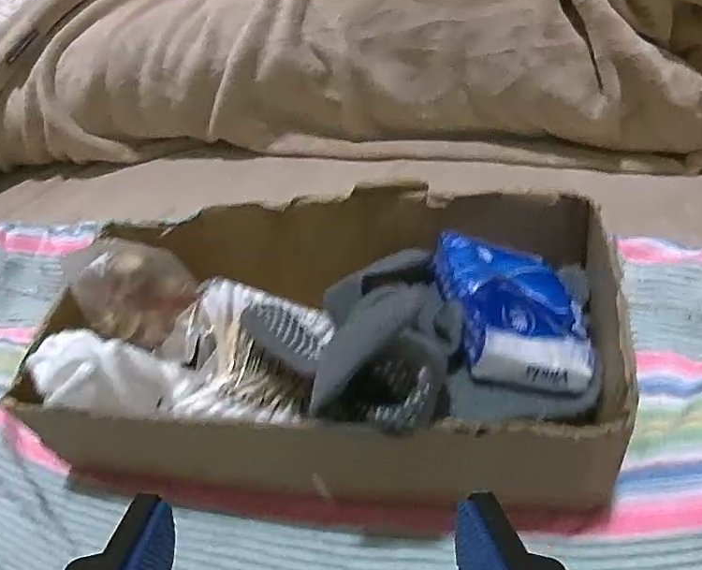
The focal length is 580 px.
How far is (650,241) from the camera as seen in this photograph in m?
0.299

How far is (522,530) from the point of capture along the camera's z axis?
19.5 cm

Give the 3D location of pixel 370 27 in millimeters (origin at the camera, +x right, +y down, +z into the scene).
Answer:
(17, -203, 423)

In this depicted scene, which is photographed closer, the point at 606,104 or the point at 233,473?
the point at 233,473

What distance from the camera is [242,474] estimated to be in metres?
0.214

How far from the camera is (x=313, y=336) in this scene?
22.4cm

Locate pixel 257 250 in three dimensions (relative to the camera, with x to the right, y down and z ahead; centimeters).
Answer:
(-4.7, -1.8, 29.2)

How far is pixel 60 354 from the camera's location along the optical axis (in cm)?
20.1

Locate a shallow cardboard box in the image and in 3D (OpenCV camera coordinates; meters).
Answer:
(323,461), at (-0.009, 0.061, 0.193)

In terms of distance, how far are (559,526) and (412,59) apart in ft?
1.149

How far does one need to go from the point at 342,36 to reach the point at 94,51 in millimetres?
254

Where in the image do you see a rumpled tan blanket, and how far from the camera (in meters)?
[416,0], 0.406 meters

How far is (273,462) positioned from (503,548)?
0.123 m

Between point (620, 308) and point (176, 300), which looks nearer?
point (620, 308)

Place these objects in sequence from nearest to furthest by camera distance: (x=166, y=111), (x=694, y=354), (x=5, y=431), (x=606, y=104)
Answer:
(x=694, y=354), (x=5, y=431), (x=606, y=104), (x=166, y=111)

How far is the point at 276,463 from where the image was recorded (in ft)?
0.660

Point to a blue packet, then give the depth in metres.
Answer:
(511,311), 0.214 metres

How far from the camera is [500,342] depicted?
0.660 ft

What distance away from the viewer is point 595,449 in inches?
6.30
